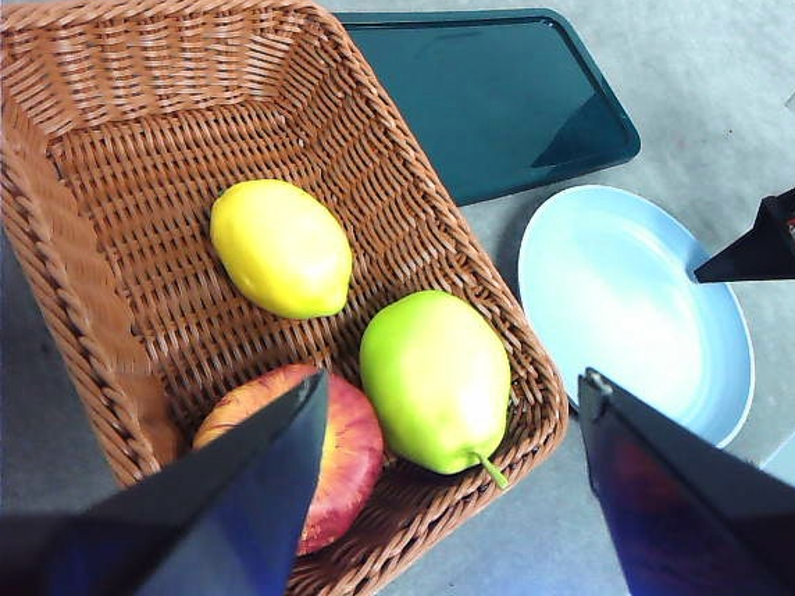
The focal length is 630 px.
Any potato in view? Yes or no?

no

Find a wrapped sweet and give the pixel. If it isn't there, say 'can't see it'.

can't see it

